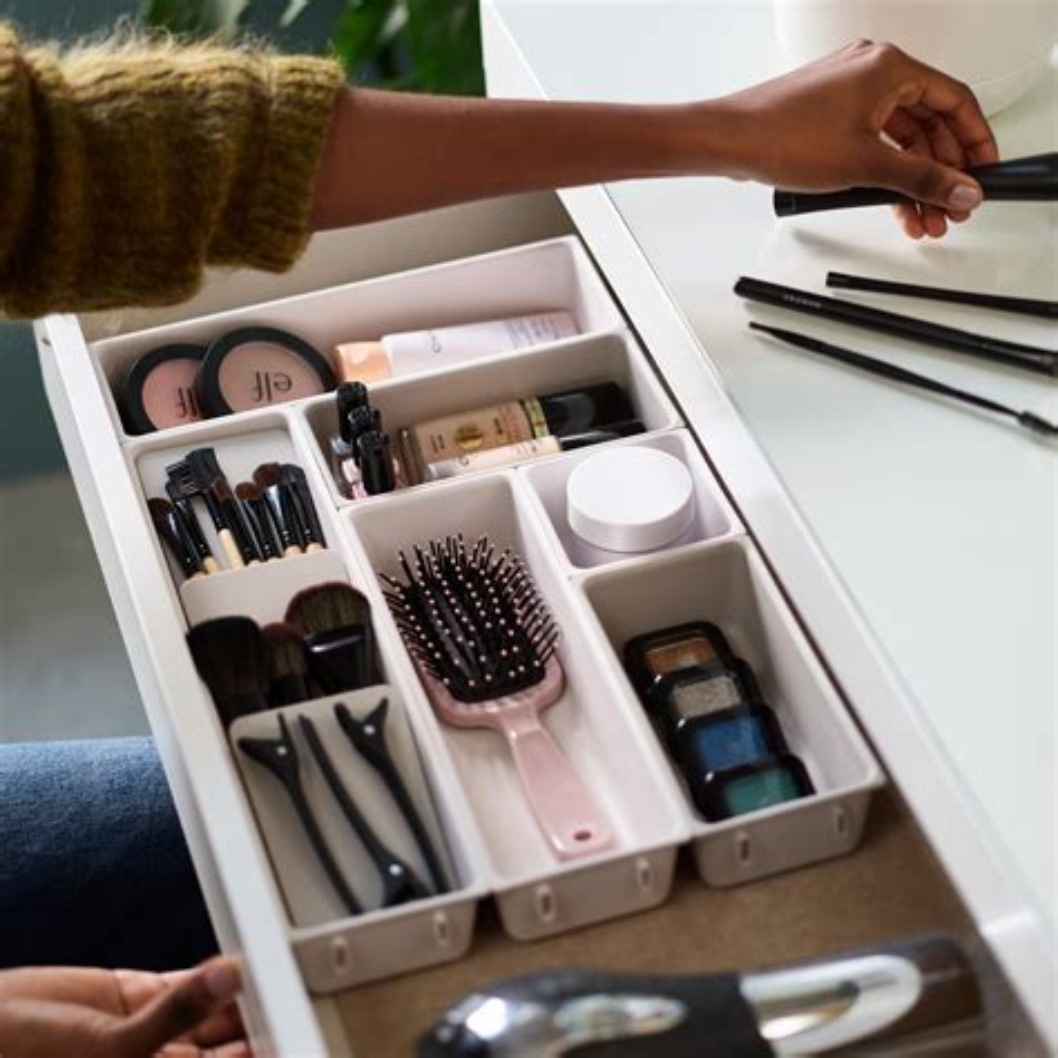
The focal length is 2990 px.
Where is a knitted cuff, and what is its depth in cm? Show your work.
Pixel: (280, 168)
Endpoints: (248, 266), (315, 59)
Span in pixels = √((315 − 248)² + (266 − 59)²) = 218 px
Physical span ≈ 9.7 cm
Depth = focal length × physical span / span in pixels = 2990 × 9.7 / 218 = 133.0 cm
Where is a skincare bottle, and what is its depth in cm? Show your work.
Pixel: (447, 347)
Endpoints: (338, 367), (574, 324)
Span in pixels = √((574 − 338)² + (367 − 324)²) = 240 px
Physical span ≈ 13.0 cm
Depth = focal length × physical span / span in pixels = 2990 × 13.0 / 240 = 162.0 cm
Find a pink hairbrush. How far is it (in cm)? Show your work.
Pixel: (496, 672)
Endpoints: (431, 543), (590, 853)
Span in pixels = √((590 − 431)² + (853 − 543)²) = 348 px
Physical span ≈ 16.7 cm
Depth = focal length × physical span / span in pixels = 2990 × 16.7 / 348 = 143.5 cm
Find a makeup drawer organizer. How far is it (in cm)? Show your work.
Pixel: (427, 512)
Endpoints: (239, 277), (628, 907)
Span in pixels = √((628 − 239)² + (907 − 277)²) = 740 px
Physical span ≈ 35.4 cm
Depth = focal length × physical span / span in pixels = 2990 × 35.4 / 740 = 143.0 cm
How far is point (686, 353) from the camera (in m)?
1.460
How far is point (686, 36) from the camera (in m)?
1.622
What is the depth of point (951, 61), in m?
1.476
